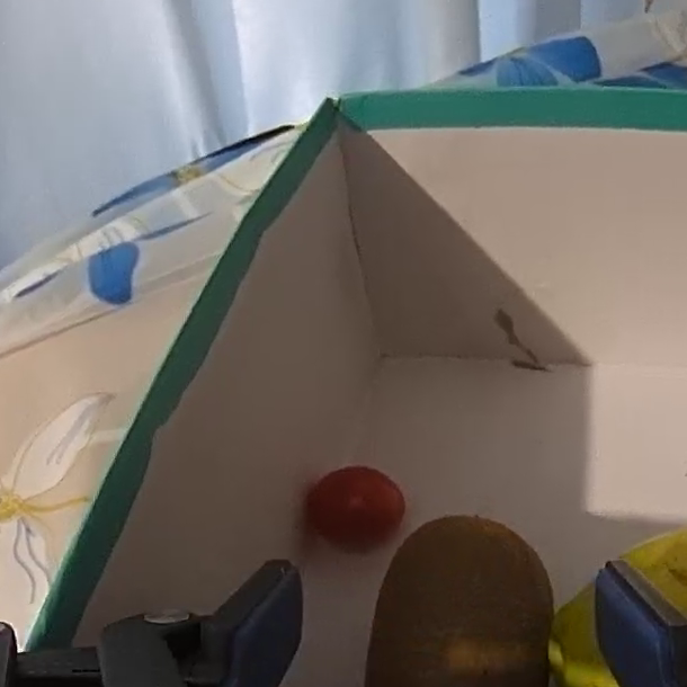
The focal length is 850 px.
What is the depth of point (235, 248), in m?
0.191
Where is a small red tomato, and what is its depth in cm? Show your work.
Pixel: (350, 507)
Edge pixels: (335, 545), (373, 469)
Size in the image = √((373 − 335)² + (545 − 469)²) = 85 px
True size ≈ 2.5 cm
Depth = focal length × true size / size in the image = 850 × 2.5 / 85 = 25.0 cm
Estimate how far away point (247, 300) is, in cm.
19.8
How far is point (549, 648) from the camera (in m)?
0.190
